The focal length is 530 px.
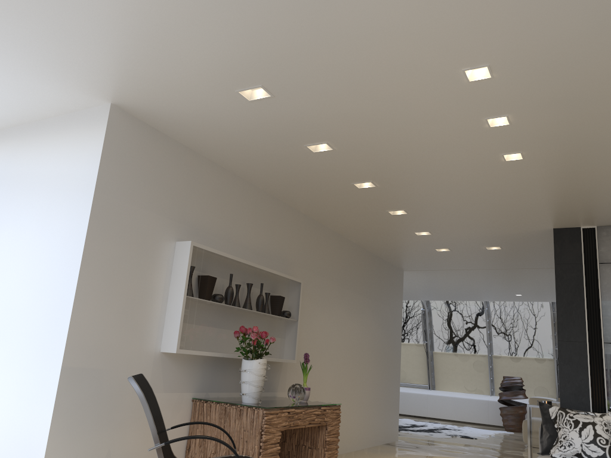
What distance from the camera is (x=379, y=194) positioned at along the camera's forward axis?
18.2 feet

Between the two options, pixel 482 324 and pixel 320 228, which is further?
pixel 482 324

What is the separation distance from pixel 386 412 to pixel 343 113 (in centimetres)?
611

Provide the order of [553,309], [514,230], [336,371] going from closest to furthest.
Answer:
1. [514,230]
2. [336,371]
3. [553,309]

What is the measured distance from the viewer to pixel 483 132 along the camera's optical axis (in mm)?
3976

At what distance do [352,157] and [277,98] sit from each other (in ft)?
3.81

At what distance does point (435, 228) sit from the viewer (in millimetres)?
6665

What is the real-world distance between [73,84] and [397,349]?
22.9 ft

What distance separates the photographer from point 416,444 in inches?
339

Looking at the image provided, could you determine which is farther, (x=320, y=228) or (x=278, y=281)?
(x=320, y=228)

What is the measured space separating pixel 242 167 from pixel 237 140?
651mm

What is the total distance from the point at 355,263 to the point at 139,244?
4.15 metres

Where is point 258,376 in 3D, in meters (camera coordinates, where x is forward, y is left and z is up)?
(4.49, 0.40, -1.25)

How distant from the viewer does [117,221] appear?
3.99 metres

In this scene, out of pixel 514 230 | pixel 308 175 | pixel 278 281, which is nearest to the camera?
pixel 308 175

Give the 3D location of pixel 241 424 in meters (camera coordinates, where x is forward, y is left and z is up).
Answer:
(4.28, 0.52, -1.59)

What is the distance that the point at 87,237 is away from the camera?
375 cm

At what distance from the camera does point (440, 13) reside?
8.91 ft

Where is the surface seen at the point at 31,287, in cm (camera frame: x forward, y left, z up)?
(389, 201, -43)

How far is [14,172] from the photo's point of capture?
4.40 metres

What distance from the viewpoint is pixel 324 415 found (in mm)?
5066

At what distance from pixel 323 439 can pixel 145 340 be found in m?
2.06

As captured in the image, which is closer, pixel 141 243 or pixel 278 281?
pixel 141 243
